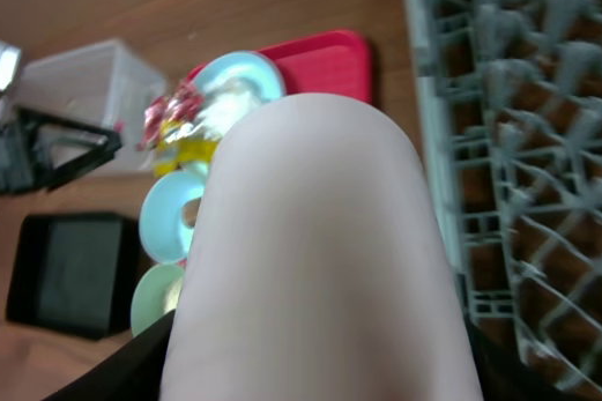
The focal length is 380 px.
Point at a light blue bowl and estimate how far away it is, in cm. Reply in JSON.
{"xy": [166, 235], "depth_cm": 51.0}
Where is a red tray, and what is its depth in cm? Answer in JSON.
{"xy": [322, 61], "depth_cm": 47.8}
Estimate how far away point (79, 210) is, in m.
0.65
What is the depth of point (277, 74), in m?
0.48
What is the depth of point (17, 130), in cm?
28.5
